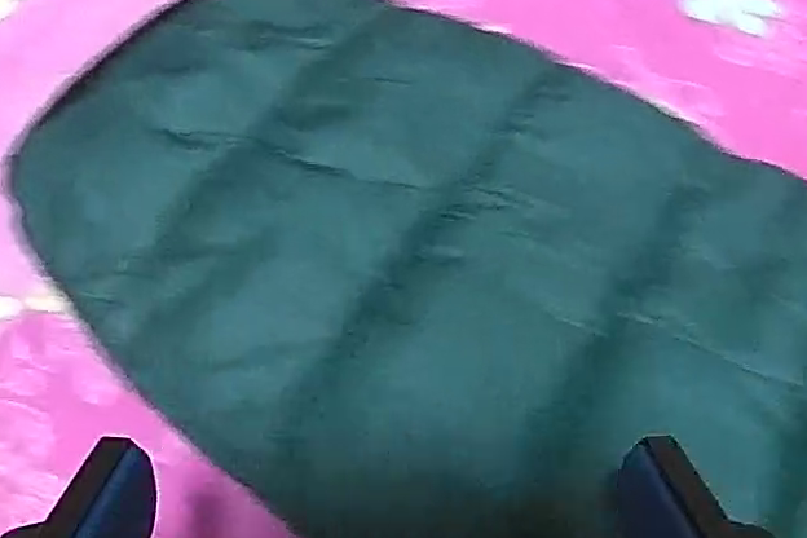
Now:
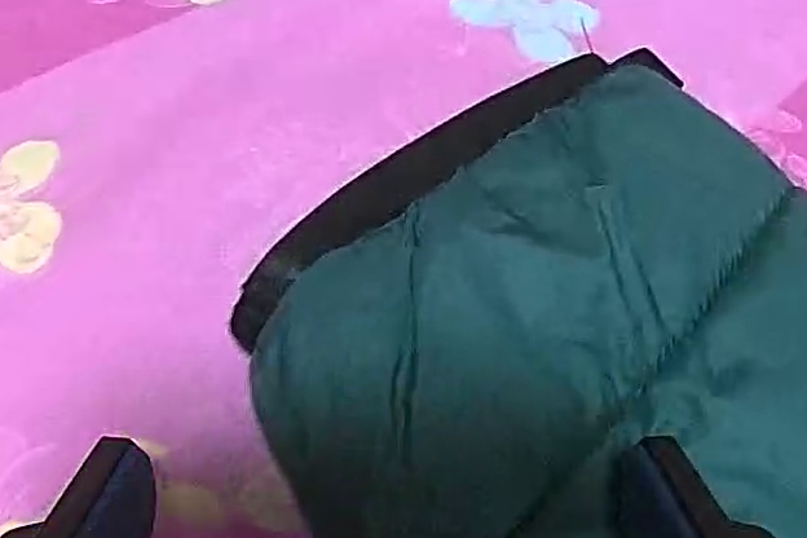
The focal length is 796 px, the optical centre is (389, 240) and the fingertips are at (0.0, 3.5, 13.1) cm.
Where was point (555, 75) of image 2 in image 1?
out of view
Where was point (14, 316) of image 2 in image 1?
out of view
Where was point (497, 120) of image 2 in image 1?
[151, 27]
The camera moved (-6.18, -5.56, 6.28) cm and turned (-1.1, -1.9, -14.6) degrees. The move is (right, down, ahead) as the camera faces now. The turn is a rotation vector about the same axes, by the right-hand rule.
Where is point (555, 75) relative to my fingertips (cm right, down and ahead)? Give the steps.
Same point in image 1: out of view, so can't triangulate
Estimated depth ≈ 16.0 cm
Right of the camera = (x - centre x) * depth / focal length = (555 - 389) * 16.0 / 796 = 3.3 cm
Down from the camera = (y - centre y) * depth / focal length = (75 - 240) * 16.0 / 796 = -3.3 cm
From the fingertips = (right, down, depth) - fingertips = (3.3, -3.3, 16.0) - (0.0, 3.5, 13.1) = (3.3, -6.8, 2.9) cm
If I closed now, would that point be between the fingertips? no
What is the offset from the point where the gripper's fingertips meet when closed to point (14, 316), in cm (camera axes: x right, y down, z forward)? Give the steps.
Same point in image 1: out of view, so can't triangulate
Estimated depth ≈ 13.8 cm
Right of the camera ≈ -7.1 cm
Down from the camera ≈ 1.4 cm
From the fingertips = (right, down, depth) - fingertips = (-7.1, 1.4, 13.8) - (0.0, 3.5, 13.1) = (-7.1, -2.1, 0.7) cm
If I closed now, would that point be between the fingertips? no
